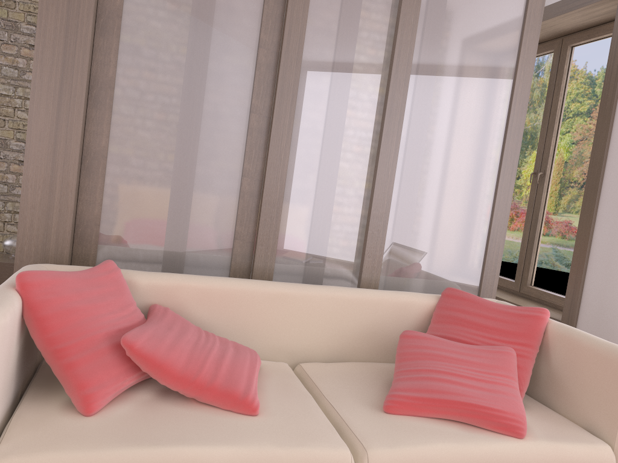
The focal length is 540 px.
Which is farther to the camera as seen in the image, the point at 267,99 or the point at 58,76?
the point at 267,99

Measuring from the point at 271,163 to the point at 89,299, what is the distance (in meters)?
1.06

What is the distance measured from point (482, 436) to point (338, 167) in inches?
54.1

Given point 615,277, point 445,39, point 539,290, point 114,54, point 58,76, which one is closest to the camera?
point 58,76

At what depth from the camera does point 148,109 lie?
2372 millimetres

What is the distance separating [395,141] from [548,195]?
2524 millimetres

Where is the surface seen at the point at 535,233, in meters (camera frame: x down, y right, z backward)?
(0.01, 1.96, -4.64)

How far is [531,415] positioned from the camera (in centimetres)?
205

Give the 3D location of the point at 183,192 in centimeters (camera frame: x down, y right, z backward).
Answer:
(-18, -58, -246)

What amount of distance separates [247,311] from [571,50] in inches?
150

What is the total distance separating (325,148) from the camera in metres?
2.58

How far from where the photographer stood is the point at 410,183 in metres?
2.69

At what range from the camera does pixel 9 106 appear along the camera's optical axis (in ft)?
15.1

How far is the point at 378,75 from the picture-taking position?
2.62 m

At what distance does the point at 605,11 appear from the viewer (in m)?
3.95

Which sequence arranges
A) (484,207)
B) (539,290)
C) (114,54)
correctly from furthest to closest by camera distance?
(539,290) → (484,207) → (114,54)

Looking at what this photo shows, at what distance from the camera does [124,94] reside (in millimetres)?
2337

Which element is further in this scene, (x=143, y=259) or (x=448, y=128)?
(x=448, y=128)

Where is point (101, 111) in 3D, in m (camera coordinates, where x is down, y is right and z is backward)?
(-0.52, -0.89, -2.31)

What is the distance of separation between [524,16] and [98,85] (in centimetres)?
212

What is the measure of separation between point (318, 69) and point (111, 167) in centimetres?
105

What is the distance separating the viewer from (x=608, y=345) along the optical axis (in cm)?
201

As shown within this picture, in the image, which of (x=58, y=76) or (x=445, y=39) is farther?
(x=445, y=39)
